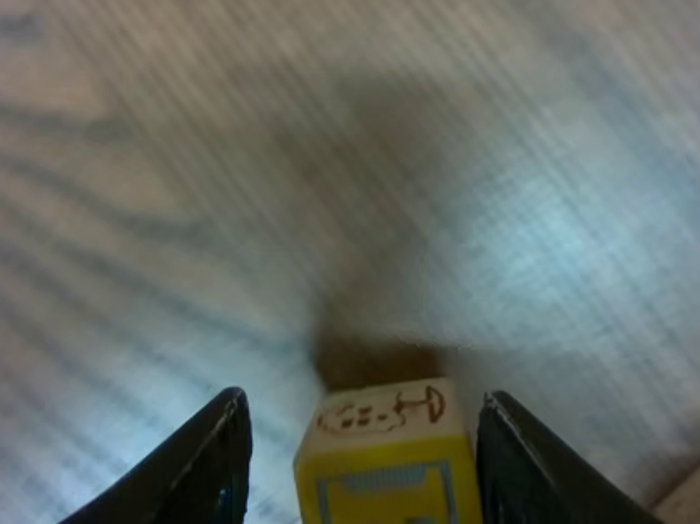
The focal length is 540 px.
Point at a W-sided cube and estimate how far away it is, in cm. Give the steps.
Position in the image: (386, 454)
Edges: (299, 451), (471, 451)
Span in pixels = 471 − 299 = 172 px
Physical span ≈ 2.8 cm
Distance from the camera = focal length × physical span / span in pixels = 540 × 2.8 / 172 = 8.8 cm
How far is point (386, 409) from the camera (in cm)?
10.2
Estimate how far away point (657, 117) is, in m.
0.114
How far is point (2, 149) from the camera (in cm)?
12.5
